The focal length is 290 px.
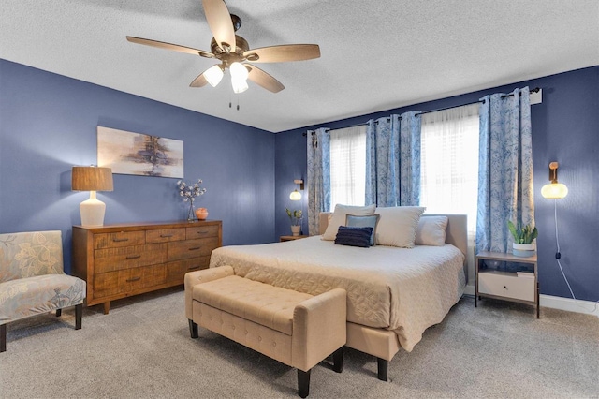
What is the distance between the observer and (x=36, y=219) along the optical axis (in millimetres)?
3109

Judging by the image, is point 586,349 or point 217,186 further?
point 217,186

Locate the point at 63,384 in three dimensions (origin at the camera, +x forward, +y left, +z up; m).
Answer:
(1.87, 1.54, -1.20)

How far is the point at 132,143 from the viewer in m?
3.85

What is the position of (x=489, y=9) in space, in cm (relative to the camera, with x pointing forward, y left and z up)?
(214, -141, 141)

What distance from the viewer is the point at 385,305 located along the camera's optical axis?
1.82 meters

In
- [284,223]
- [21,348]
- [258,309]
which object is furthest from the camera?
[284,223]

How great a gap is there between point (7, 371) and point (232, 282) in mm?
1614

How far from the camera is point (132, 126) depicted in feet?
12.7

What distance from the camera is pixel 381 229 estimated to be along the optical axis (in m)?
3.40

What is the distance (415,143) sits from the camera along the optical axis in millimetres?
4094

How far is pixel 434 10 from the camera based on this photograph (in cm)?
215

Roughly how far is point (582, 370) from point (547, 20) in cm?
260

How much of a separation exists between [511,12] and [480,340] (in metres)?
2.62

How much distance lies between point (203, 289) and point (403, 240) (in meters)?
2.16

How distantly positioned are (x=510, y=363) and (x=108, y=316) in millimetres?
3667

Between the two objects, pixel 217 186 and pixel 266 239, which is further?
pixel 266 239

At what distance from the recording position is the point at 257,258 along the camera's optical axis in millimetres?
2619

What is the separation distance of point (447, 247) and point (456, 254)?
6.0 inches

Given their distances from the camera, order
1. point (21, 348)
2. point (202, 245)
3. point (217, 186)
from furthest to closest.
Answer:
point (217, 186) → point (202, 245) → point (21, 348)

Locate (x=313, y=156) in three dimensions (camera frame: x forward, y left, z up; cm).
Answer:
(527, -25, 78)

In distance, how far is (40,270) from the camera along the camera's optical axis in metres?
2.85

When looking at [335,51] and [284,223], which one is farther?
[284,223]
